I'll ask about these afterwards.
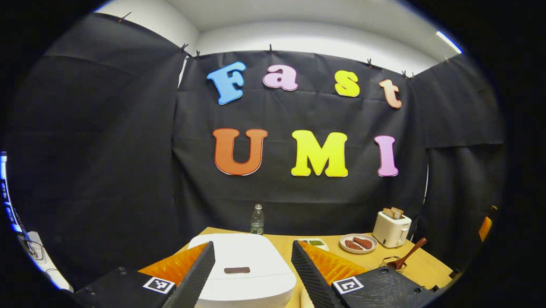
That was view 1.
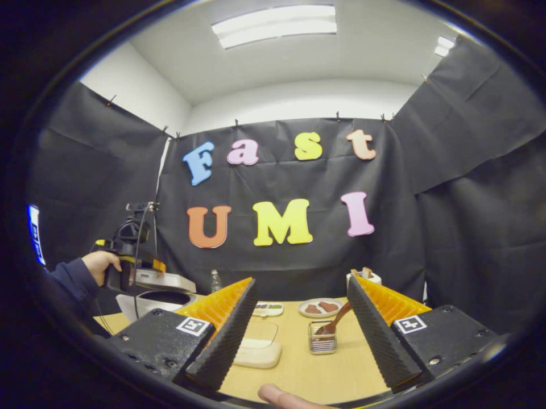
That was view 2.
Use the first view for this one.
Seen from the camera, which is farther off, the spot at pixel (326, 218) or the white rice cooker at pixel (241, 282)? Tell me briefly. The spot at pixel (326, 218) is farther.
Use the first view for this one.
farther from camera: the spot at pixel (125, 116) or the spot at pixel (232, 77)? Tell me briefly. The spot at pixel (232, 77).
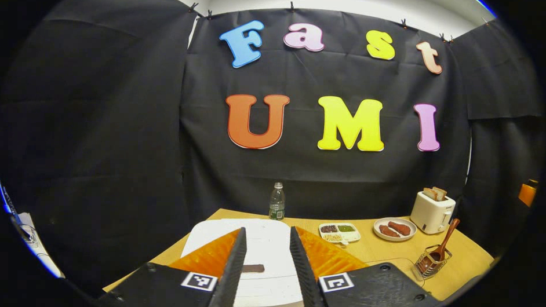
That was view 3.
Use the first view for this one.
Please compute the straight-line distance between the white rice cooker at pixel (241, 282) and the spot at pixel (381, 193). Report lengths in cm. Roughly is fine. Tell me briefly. It's about 100 cm.
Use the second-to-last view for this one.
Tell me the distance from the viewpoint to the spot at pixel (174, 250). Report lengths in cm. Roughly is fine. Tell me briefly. 110 cm or so.
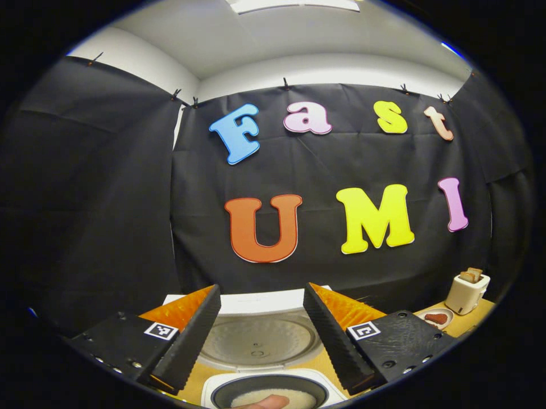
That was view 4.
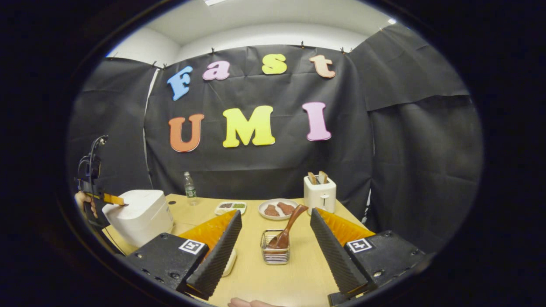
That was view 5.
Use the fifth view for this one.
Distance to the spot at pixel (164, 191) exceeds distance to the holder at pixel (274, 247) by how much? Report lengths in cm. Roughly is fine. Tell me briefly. 62 cm.
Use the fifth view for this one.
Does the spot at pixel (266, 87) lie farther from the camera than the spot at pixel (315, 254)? yes
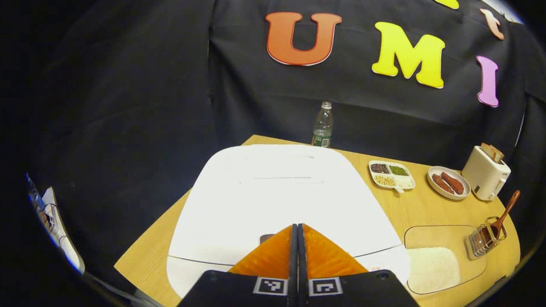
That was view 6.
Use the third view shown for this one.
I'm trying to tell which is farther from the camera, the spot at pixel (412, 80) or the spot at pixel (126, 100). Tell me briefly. The spot at pixel (412, 80) is more distant.
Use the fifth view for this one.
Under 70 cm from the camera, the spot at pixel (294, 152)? no
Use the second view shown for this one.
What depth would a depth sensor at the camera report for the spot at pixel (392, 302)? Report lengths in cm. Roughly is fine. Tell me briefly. It's 9 cm away.
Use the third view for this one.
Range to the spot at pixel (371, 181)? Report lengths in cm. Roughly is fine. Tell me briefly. The spot at pixel (371, 181) sits about 79 cm away.
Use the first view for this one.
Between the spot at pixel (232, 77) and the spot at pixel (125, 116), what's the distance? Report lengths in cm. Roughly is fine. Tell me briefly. That's roughly 68 cm.
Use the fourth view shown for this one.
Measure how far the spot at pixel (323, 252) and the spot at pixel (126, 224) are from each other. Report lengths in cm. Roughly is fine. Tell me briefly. Around 74 cm.
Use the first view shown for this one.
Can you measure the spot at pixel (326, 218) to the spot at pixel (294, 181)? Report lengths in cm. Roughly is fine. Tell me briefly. Somewhere around 31 cm.
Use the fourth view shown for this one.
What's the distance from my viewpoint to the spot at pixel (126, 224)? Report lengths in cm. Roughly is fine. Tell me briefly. 50 cm, roughly.
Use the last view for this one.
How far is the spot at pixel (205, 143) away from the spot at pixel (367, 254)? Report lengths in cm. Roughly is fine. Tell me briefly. Approximately 82 cm.
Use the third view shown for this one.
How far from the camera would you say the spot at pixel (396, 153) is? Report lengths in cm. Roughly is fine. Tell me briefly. The depth is 76 cm.
